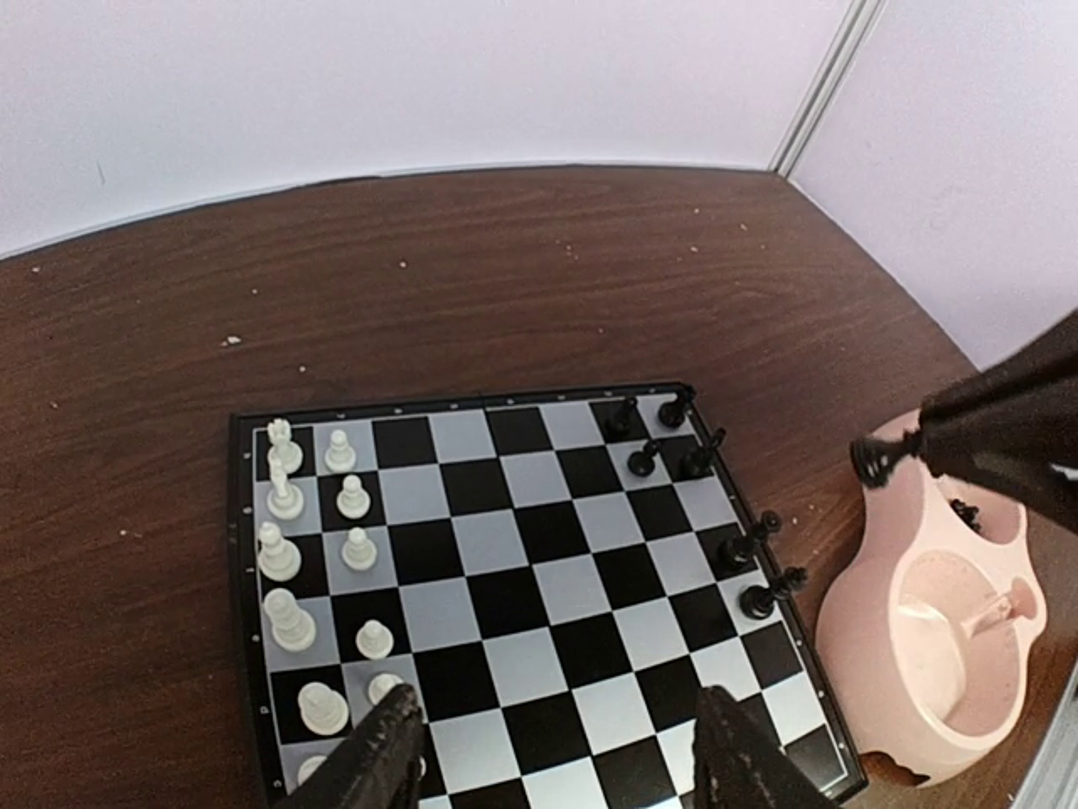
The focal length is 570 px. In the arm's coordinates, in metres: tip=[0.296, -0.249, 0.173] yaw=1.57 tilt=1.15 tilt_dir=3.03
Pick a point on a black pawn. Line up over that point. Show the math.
Black pawn: pixel (758, 599)
Going straight down, the gripper lands at: (472, 773)
Gap right in the picture ≈ 0.142 m
Gap up in the picture ≈ 0.089 m
Picture right, in the arm's axes = (cos(yaw), sin(yaw)) = (cos(1.57), sin(1.57)) = (0.001, 1.000)
Picture up, in the arm's axes = (-sin(yaw), cos(yaw)) = (-1.000, 0.001)
Move = gap right × picture right + gap up × picture up = 0.142 × (0.001, 1.000) + 0.089 × (-1.000, 0.001) = (-0.089, 0.142) m
Target = tip + move = (0.296, -0.249) + (-0.089, 0.142) = (0.207, -0.107) m
Length of the move = √((-0.089)² + 0.142²) = 0.168 m
Lined up to begin with (within 0.02 m)? 0.168 ≥ 0.02, so no
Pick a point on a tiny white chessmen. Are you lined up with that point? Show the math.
Tiny white chessmen: pixel (324, 708)
Going straight down, the gripper lands at: (472, 773)
Gap right in the picture ≈ -0.062 m
Gap up in the picture ≈ 0.017 m
Picture right, in the arm's axes = (cos(yaw), sin(yaw)) = (cos(1.57), sin(1.57)) = (0.001, 1.000)
Picture up, in the arm's axes = (-sin(yaw), cos(yaw)) = (-1.000, 0.001)
Move = gap right × picture right + gap up × picture up = -0.062 × (0.001, 1.000) + 0.017 × (-1.000, 0.001) = (-0.017, -0.062) m
Target = tip + move = (0.296, -0.249) + (-0.017, -0.062) = (0.279, -0.311) m
Length of the move = √((-0.017)² + (-0.062)²) = 0.064 m
Lined up (within 0.02 m)? 0.064 ≥ 0.02, so no
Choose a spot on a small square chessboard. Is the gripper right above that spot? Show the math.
Small square chessboard: pixel (556, 599)
Going straight down, the gripper lands at: (472, 773)
Gap right in the picture ≈ 0.034 m
Gap up in the picture ≈ 0.084 m
Picture right, in the arm's axes = (cos(yaw), sin(yaw)) = (cos(1.57), sin(1.57)) = (0.001, 1.000)
Picture up, in the arm's axes = (-sin(yaw), cos(yaw)) = (-1.000, 0.001)
Move = gap right × picture right + gap up × picture up = 0.034 × (0.001, 1.000) + 0.084 × (-1.000, 0.001) = (-0.084, 0.034) m
Target = tip + move = (0.296, -0.249) + (-0.084, 0.034) = (0.212, -0.215) m
Length of the move = √((-0.084)² + 0.034²) = 0.091 m
Lined up (within 0.02 m)? 0.091 ≥ 0.02, so no
